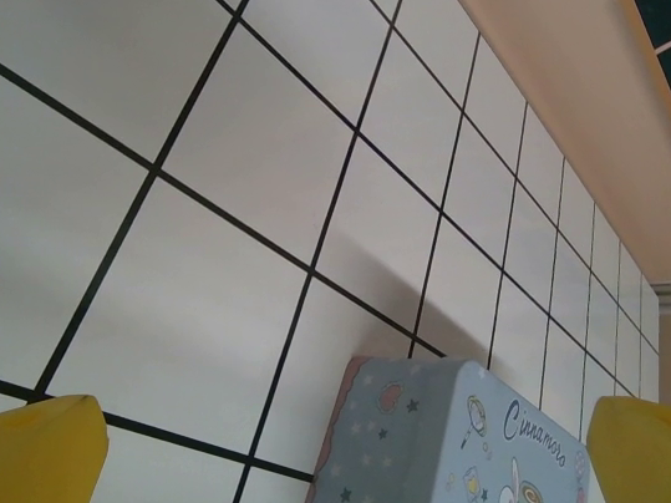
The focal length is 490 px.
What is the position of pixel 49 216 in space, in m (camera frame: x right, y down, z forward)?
(-0.108, -0.013, 0.185)

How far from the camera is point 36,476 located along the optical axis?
7.6cm

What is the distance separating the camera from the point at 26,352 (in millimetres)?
175

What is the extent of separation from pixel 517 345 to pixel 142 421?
0.33m

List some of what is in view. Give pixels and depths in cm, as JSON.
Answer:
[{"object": "tin", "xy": [467, 448], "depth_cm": 22.8}]

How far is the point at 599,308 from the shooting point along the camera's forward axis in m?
0.59

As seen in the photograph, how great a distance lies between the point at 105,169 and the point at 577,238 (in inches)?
20.64

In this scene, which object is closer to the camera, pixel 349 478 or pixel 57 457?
pixel 57 457

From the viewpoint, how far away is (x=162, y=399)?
0.21 metres

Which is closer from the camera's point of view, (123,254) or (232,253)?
(123,254)

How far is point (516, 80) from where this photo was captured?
0.50 m

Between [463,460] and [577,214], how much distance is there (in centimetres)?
44.0

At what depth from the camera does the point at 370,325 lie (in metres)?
0.30

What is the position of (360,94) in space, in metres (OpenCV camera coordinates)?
(0.016, -0.103, 0.320)

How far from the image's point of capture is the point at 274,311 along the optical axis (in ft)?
0.83

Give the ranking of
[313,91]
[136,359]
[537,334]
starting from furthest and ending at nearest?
[537,334] → [313,91] → [136,359]

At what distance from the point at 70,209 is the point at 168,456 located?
10.8 cm

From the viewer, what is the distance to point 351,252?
0.978 ft
